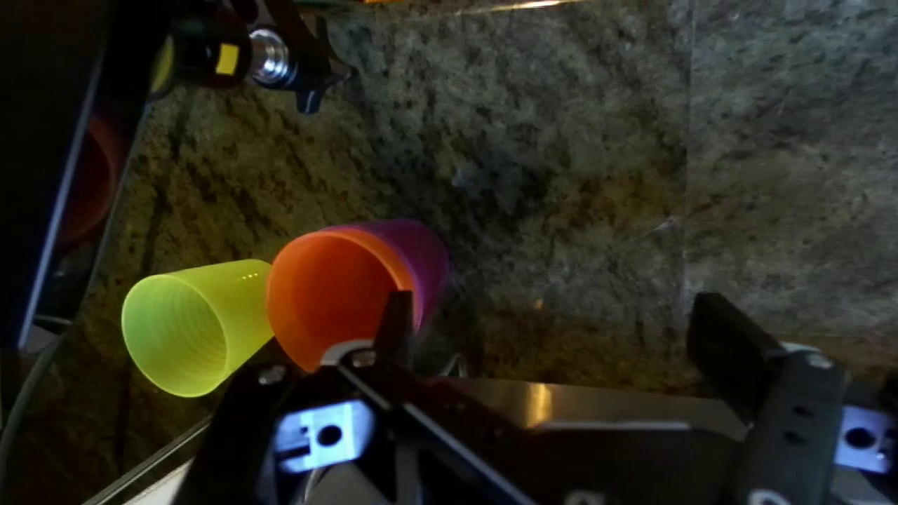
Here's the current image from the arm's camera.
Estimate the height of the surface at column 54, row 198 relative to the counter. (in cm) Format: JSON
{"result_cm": 22.1}
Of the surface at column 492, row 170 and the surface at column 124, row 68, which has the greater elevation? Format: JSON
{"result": "surface at column 124, row 68"}
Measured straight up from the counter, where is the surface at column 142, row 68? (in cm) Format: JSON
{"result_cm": 19.9}
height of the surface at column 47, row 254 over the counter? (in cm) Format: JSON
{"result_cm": 22.1}
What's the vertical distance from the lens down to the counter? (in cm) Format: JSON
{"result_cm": 31.2}
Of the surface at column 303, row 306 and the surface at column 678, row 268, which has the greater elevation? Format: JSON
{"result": "surface at column 303, row 306"}
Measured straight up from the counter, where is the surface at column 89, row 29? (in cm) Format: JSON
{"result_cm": 21.7}
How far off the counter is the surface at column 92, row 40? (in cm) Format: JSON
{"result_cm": 21.7}
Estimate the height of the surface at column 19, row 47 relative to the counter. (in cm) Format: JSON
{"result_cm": 22.3}
